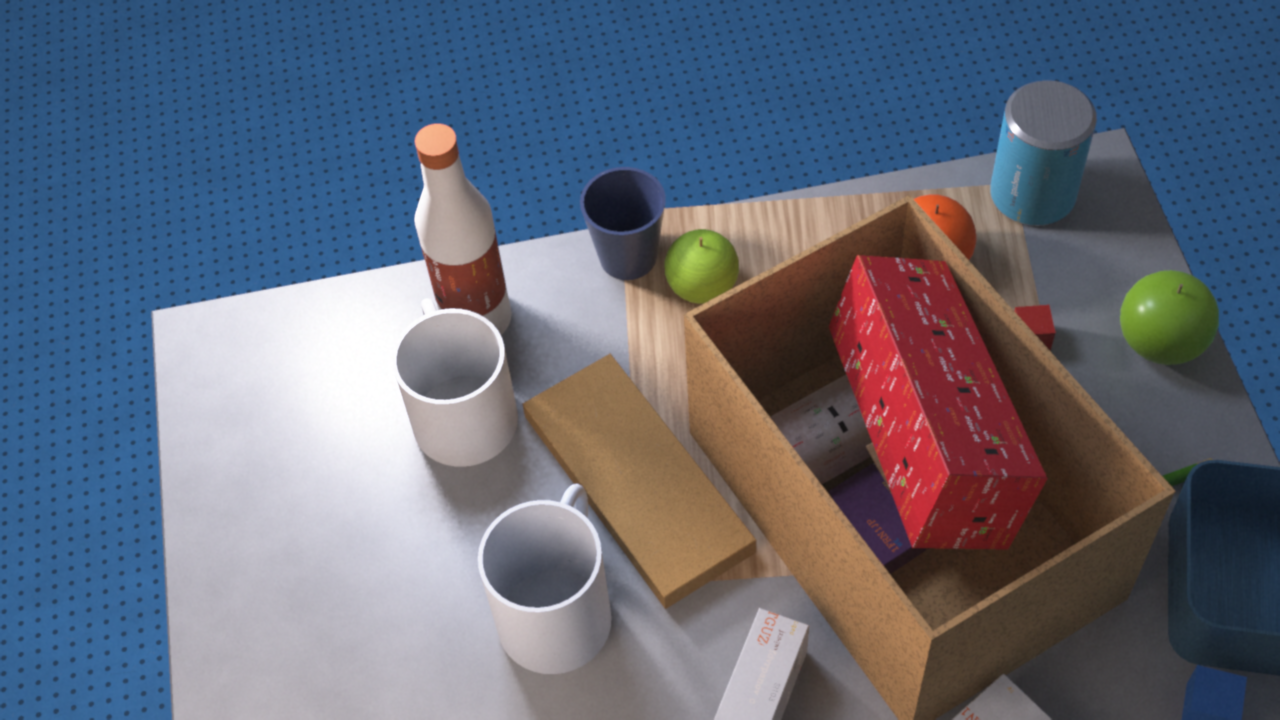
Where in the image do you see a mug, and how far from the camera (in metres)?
(547,574), 1.324 metres

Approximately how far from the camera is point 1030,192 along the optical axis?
1.444 m

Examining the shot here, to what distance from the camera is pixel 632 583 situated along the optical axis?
132.1 cm

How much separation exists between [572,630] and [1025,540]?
1.179 ft

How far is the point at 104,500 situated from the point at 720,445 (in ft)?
3.933

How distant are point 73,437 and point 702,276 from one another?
3.974 feet

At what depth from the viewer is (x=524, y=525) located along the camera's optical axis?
4.127 feet

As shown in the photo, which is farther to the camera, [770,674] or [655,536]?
[655,536]

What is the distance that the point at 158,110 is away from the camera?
102.72 inches

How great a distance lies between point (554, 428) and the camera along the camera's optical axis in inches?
54.03

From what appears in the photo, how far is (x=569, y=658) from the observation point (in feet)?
4.152

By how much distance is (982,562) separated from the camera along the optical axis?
4.304 ft

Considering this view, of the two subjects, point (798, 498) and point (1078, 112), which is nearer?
point (798, 498)

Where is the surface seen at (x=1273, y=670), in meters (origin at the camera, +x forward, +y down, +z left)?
(1.249, 0.225, -0.459)

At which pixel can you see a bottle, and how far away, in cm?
(458,233), 132.4 cm

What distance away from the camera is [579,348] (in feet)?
4.724

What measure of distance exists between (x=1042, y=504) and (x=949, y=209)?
25.6cm

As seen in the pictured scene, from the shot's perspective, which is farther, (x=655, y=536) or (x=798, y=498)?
(x=655, y=536)

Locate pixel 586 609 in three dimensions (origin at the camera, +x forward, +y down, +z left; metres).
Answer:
(1.220, 0.177, 0.038)
